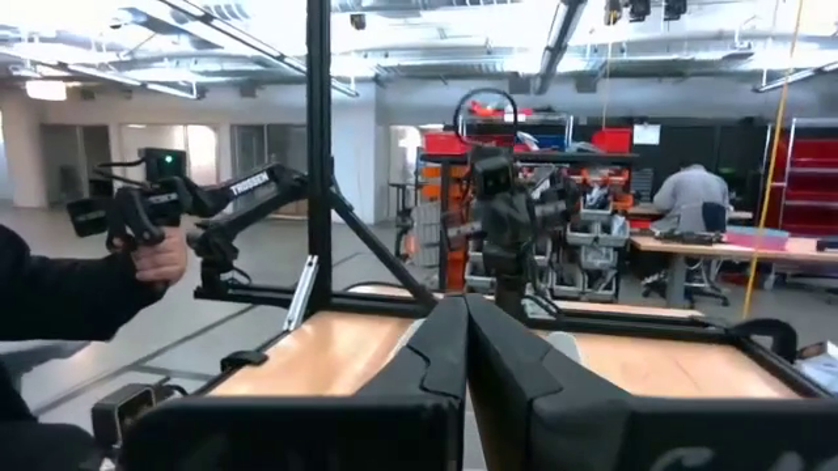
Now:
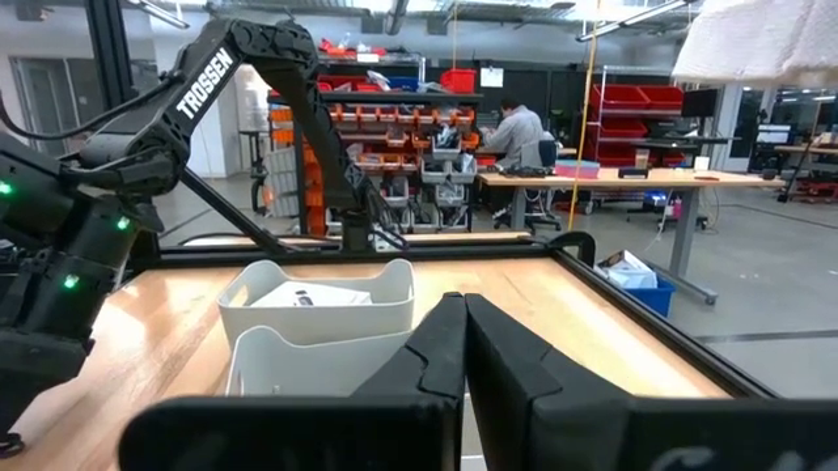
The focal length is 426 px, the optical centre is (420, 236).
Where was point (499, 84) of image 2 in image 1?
[655, 141]
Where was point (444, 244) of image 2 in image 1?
[601, 315]
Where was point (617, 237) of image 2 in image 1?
[812, 322]
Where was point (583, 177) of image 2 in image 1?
[765, 248]
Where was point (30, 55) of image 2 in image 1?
[243, 123]
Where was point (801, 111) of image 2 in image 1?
out of view
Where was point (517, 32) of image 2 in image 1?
[679, 86]
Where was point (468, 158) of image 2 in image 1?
[619, 220]
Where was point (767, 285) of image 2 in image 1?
out of view
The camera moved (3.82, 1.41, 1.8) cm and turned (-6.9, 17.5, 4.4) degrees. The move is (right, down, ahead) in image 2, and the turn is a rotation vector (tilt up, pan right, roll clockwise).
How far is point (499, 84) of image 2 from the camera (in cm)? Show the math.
In image 1: (655, 141)
Lens distortion: small
With the camera's turn undone = (655, 141) rotated by (6.9, -17.5, -4.4) degrees = (502, 87)
Shift in x = 502 - 499 = 3 px, too small to triangulate
Estimated depth ≈ 390.8 cm
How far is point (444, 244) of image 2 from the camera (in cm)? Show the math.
In image 1: (601, 315)
Lens distortion: small
With the camera's turn undone = (601, 315) rotated by (6.9, -17.5, -4.4) degrees = (463, 250)
Shift in x = 463 - 444 = 19 px
Pixels from centre = 463 - 420 = 43 px
Depth = (focal length × move right - pixels from centre × move ahead) / shift = (426 × 3.82 - 43 × 1.8) / 19 = (1627.32 - 77.4) / 19 = 1549.92 / 19 = 81.6 cm
